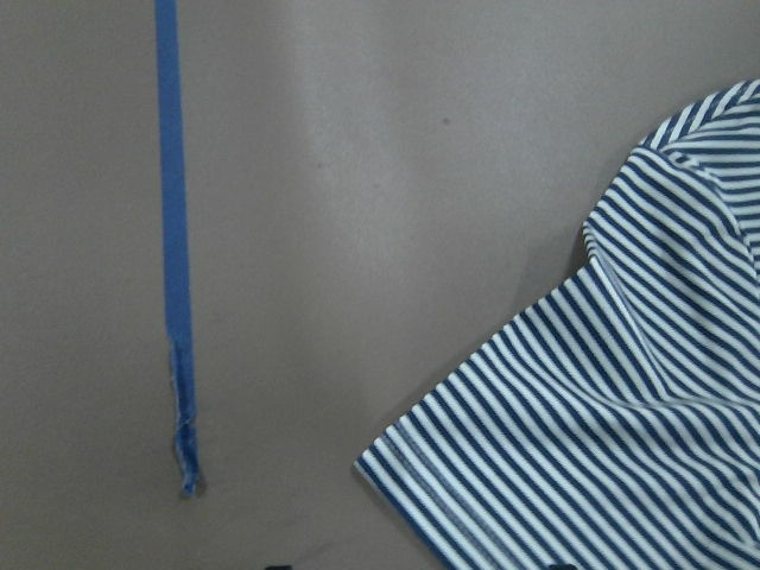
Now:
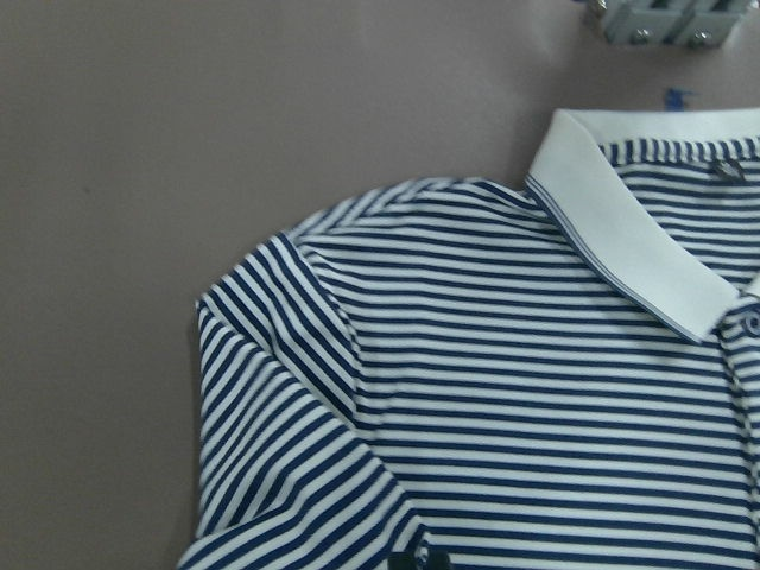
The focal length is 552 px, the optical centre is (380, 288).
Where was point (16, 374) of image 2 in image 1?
[437, 295]
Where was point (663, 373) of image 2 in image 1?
out of view
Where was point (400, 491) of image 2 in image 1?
out of view
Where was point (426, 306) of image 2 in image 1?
out of view
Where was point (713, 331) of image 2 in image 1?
out of view
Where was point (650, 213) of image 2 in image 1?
out of view
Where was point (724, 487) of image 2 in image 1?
out of view
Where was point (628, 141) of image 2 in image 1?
out of view
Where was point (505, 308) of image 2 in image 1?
out of view
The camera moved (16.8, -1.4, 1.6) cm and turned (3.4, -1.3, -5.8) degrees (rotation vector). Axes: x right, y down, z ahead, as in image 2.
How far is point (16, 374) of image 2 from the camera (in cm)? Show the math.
Same point in image 1: (437, 295)
Lens distortion: small
Corrected for the turn = (437, 295) rotated by (-3.4, 1.3, 5.8) degrees = (447, 334)
Parallax in x = 447 - 16 = 431 px
Pixels from centre = 447 - 380 = 67 px
Depth = (focal length * move right - pixels from centre * move ahead) / parallax = (552 * 16.8 - 67 * 1.6) / 431 = (9273.6 - 107.2) / 431 = 9166.4 / 431 = 21.3 cm
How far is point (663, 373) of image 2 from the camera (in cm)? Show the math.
Same point in image 1: out of view, so can't triangulate
Depth by eye ~ 23.6 cm
